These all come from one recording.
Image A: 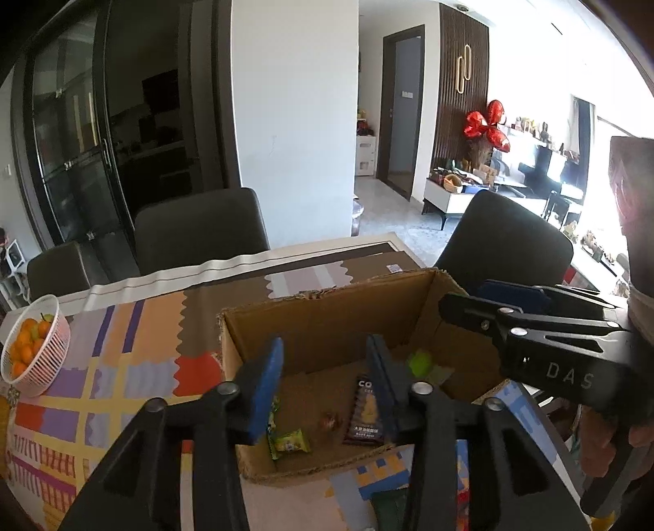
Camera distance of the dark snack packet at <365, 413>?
around 26.3 centimetres
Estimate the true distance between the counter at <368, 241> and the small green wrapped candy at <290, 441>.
around 47.2 centimetres
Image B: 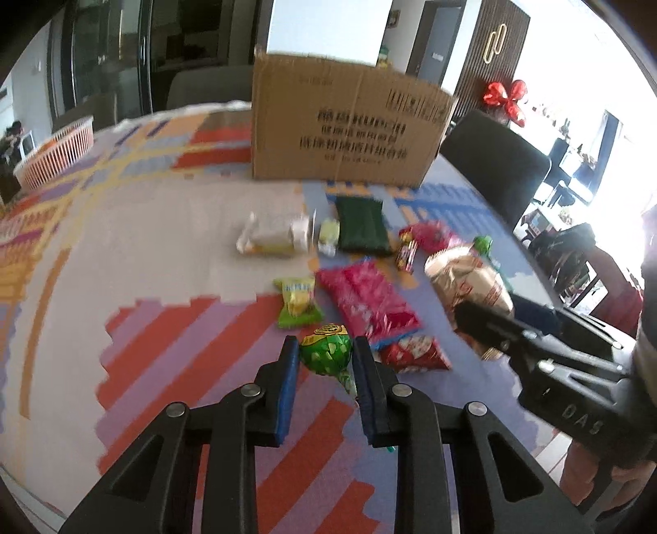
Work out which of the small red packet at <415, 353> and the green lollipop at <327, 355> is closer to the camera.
the green lollipop
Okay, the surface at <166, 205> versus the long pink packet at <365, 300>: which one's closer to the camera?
the long pink packet at <365, 300>
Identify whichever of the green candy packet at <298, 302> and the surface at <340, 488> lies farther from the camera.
the green candy packet at <298, 302>
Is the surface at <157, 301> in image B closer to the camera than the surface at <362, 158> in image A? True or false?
true
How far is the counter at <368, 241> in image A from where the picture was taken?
around 59.4 centimetres
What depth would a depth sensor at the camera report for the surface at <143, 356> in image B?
around 13.8 centimetres
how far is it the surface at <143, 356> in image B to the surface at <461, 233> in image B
around 35.3 centimetres
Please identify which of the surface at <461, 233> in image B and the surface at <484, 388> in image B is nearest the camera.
the surface at <484, 388> in image B
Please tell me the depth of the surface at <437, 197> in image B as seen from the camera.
around 32.9 centimetres
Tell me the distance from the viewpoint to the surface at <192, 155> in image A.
around 119.7 centimetres
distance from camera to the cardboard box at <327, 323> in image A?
around 25.6 centimetres
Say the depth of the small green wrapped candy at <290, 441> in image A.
around 23.2 centimetres
